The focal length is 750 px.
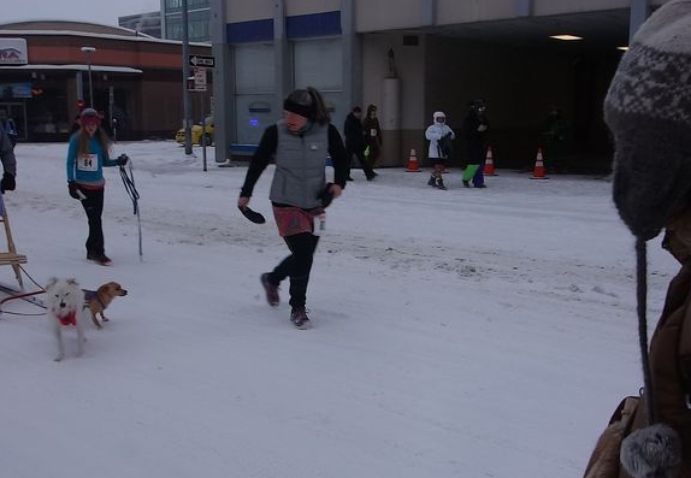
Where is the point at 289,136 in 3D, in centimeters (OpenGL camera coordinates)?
(-45, 82, -595)

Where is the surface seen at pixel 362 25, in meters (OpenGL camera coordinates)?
(0.44, 5.38, -18.83)

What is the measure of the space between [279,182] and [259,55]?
54.0 ft

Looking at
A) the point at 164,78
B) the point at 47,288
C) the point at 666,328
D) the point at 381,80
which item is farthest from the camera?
the point at 164,78

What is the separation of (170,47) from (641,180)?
155 feet

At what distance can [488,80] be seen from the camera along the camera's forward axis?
2202cm

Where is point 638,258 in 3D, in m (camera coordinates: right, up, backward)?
(0.61, -0.04, -1.56)

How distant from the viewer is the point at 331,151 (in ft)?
20.2

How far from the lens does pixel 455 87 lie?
20.8 metres

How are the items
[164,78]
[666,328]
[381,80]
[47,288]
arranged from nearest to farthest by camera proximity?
[666,328]
[47,288]
[381,80]
[164,78]

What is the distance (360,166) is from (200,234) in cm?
892

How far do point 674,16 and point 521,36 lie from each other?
20.0 meters

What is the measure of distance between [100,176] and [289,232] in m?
3.47

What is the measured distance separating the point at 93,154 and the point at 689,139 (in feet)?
25.4

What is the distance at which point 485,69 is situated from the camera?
21.8 meters

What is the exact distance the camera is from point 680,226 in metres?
1.43

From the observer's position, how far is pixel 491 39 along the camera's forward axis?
2092cm

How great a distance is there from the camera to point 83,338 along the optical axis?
5.35 m

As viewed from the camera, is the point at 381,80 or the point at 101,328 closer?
the point at 101,328

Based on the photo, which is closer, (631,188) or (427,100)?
(631,188)

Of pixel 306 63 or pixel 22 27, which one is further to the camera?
pixel 22 27

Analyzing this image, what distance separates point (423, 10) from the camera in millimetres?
17522

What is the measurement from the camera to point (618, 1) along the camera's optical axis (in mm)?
14743
